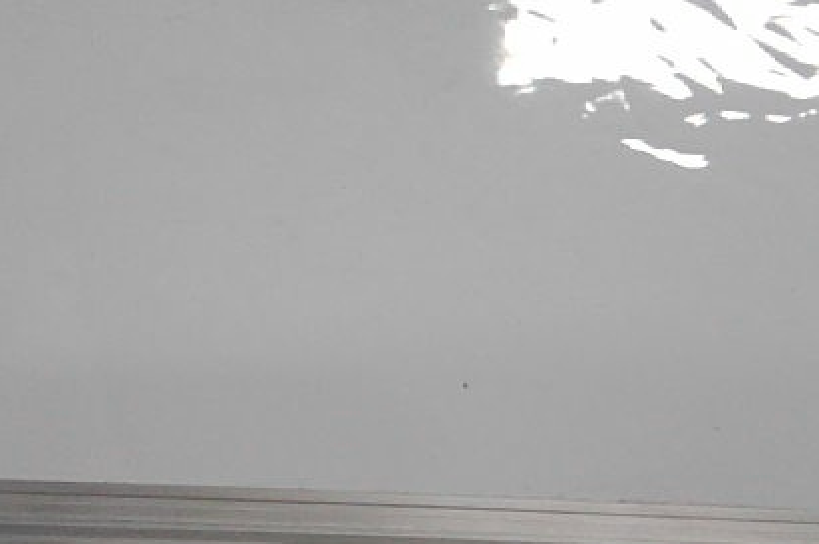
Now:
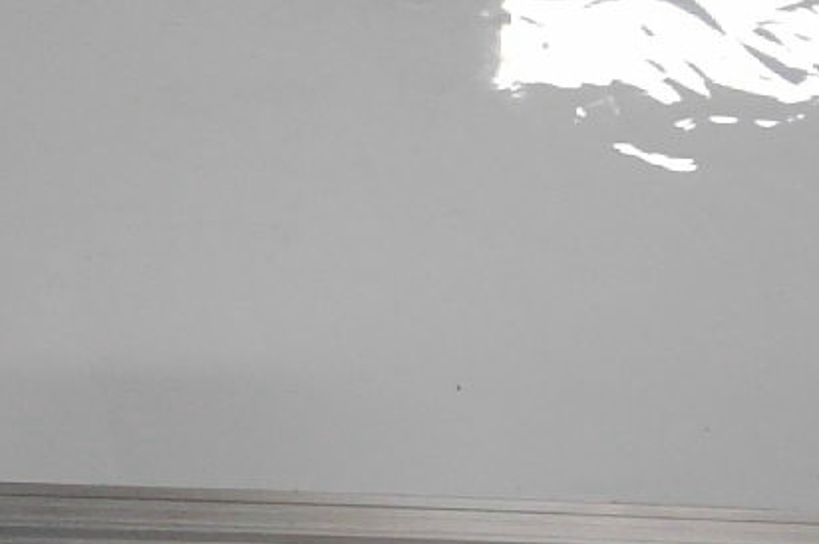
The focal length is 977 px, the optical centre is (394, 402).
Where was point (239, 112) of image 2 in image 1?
[245, 107]
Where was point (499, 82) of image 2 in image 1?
[507, 77]
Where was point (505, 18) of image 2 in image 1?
[512, 13]
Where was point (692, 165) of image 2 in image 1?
[703, 161]
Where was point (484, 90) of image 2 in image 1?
[492, 85]
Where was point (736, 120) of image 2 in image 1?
[748, 115]
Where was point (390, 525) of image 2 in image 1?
[397, 524]
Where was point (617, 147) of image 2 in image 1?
[627, 143]
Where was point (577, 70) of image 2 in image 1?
[586, 65]
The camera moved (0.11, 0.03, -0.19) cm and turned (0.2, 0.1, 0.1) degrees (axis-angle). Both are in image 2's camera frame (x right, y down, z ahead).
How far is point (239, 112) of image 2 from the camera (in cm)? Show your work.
Match in image 1: (245, 107)
Lens distortion: small
With the camera's turn undone = (245, 107) rotated by (-0.2, -0.1, -0.1) degrees = (243, 111)
Parallax in x = 243 - 239 = 4 px, too small to triangulate
Estimated depth ≈ 21.0 cm
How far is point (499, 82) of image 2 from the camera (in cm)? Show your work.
Match in image 1: (507, 77)
Lens distortion: small
With the camera's turn undone = (507, 77) rotated by (-0.2, -0.1, -0.1) degrees = (505, 81)
Parallax in x = 505 - 499 = 6 px, too small to triangulate
Estimated depth ≈ 21.1 cm
